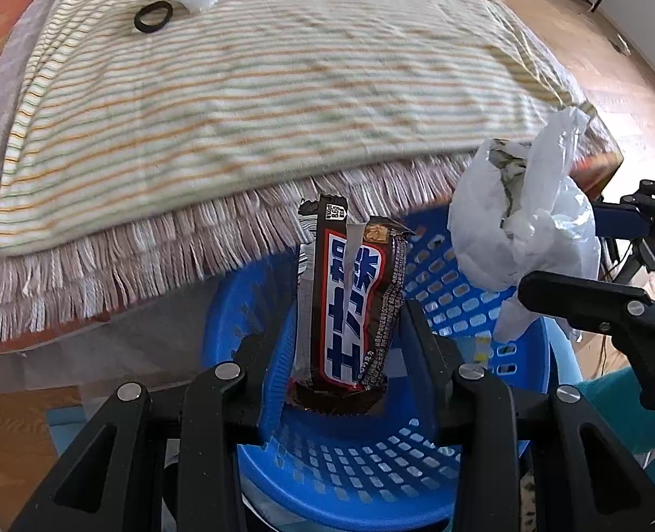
Question: Which of the brown candy bar wrapper at (x=352, y=309) and the blue plastic basket at (x=372, y=472) is at the greater distance from the camera?
Answer: the blue plastic basket

Question: depth from camera for the bag at (x=523, y=223)
Roughly is fine.
Answer: around 110 mm

Question: For this image, determine the depth of point (x=392, y=188). Roughly is fine.
Answer: around 183 mm

Question: What's the distance to the striped blanket at (x=264, y=84) from the camera position? Roughly is fine.
Answer: around 184 mm

Question: Tell me the distance between the camera and point (x=430, y=240). Roughly is fine.
Answer: around 286 mm

